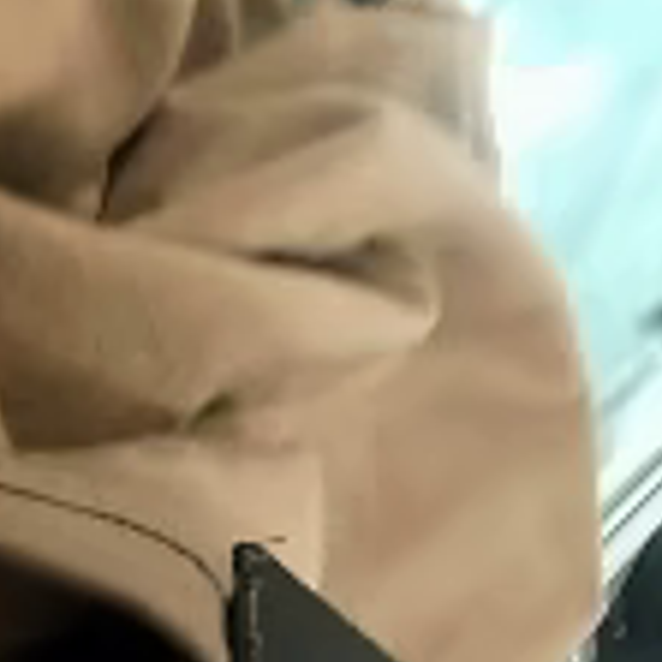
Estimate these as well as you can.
From the lens, pixel (x=575, y=193) is about 45.7 cm away.
Of the two, pixel (x=635, y=181) and pixel (x=575, y=14), the farther is pixel (x=635, y=181).
From pixel (x=617, y=146) to pixel (x=575, y=14) it is 7.3 cm.
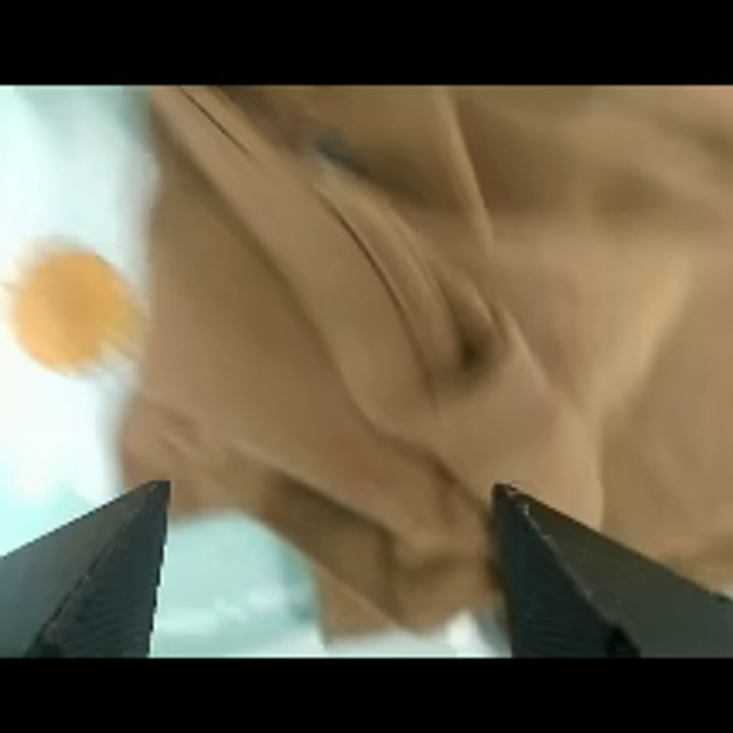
From the lens, pixel (x=352, y=530) is about 30.9 cm away.
From pixel (x=352, y=530) to pixel (x=161, y=117) it is 16.1 cm.
